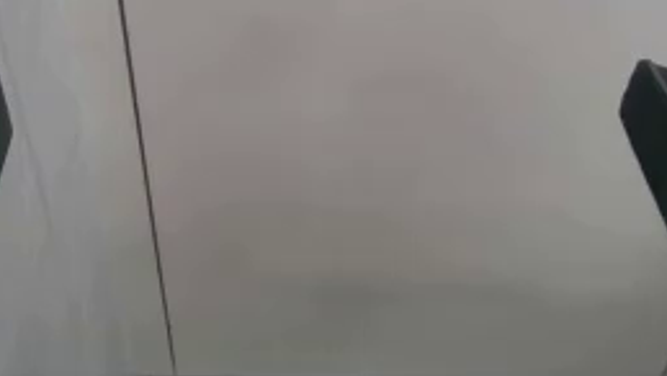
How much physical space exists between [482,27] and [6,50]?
0.23 meters

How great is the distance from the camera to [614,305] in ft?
2.07

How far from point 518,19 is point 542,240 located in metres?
0.19

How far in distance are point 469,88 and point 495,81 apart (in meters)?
0.01

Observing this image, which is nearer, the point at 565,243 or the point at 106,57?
the point at 106,57

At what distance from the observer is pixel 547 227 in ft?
1.85

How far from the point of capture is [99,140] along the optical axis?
1.542 ft

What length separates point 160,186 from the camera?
50.9cm

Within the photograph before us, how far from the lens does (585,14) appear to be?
17.17 inches

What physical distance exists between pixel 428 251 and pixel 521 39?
0.18 m

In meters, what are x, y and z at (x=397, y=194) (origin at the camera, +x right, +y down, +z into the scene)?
(0.038, 0.003, 0.531)

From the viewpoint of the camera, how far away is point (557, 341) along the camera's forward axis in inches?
26.02

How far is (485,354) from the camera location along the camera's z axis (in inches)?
26.45

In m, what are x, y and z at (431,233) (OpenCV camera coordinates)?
(0.062, 0.029, 0.562)

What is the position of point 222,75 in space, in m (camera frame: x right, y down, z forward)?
(-0.061, -0.061, 0.447)

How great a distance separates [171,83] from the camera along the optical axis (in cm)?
44.7

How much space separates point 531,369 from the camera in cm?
69.3

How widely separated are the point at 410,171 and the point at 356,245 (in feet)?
0.25

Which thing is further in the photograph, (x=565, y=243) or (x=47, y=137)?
(x=565, y=243)

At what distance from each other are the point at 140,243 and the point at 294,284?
0.11 m
